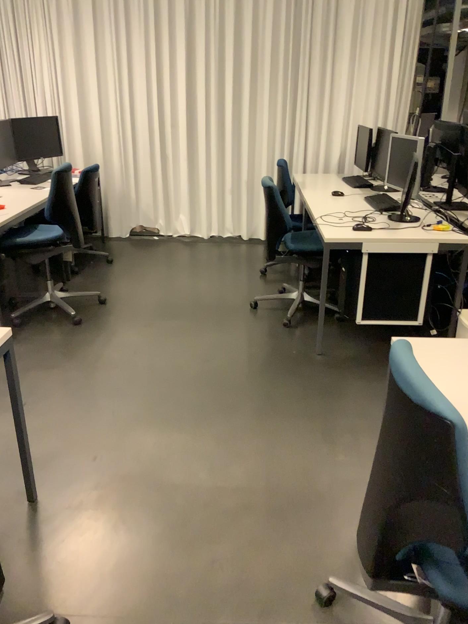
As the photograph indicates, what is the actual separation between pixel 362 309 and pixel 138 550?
1.90 m

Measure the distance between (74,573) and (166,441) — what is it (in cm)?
75

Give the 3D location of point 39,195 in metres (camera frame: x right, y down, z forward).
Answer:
(-1.38, -0.83, 3.76)

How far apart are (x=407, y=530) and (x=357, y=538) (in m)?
0.23

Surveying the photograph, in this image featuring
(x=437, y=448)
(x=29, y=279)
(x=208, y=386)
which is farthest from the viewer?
(x=29, y=279)

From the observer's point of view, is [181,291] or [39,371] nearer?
[39,371]

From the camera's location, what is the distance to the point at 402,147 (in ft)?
12.1

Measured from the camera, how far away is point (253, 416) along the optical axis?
2620 millimetres

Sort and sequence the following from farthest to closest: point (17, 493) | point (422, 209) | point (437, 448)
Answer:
point (422, 209)
point (17, 493)
point (437, 448)

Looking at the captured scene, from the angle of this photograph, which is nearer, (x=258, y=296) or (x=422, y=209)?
(x=422, y=209)

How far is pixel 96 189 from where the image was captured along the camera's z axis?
475 centimetres

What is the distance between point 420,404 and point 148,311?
292cm

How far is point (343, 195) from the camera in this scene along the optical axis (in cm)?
405

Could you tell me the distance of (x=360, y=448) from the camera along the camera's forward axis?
2.37 metres

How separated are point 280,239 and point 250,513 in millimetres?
2040

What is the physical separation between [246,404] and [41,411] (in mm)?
1009

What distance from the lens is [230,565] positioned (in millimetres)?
1800

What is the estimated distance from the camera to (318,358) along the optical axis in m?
3.15

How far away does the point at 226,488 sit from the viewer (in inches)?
84.5

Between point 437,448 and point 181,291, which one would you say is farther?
point 181,291

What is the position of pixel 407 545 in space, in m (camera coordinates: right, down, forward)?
(0.40, 0.54, 1.22)

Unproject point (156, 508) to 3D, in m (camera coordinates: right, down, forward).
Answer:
(-0.30, 0.75, 2.04)

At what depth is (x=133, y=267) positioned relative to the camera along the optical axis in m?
4.72
